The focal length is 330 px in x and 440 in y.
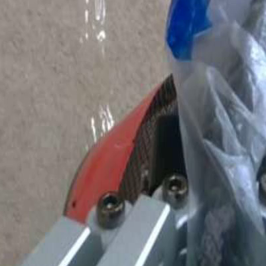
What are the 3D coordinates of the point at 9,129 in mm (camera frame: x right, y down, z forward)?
(-146, -5, 406)

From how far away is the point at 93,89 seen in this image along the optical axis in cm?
45.3

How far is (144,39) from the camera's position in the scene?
50.0 cm

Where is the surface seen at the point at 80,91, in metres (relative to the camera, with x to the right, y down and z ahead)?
(-0.069, -0.043, 0.446)

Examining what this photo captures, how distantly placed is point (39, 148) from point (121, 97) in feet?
0.40

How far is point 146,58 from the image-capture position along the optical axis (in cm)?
49.4

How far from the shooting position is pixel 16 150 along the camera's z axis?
40.4 cm

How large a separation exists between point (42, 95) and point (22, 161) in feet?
0.22

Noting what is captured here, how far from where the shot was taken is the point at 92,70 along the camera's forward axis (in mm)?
458

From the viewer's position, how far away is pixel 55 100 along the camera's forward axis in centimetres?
43.2

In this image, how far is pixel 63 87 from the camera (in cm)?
43.9

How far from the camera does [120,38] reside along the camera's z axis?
0.48m

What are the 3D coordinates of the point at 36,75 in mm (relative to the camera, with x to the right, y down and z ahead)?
(-122, -56, 430)

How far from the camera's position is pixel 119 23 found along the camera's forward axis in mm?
488
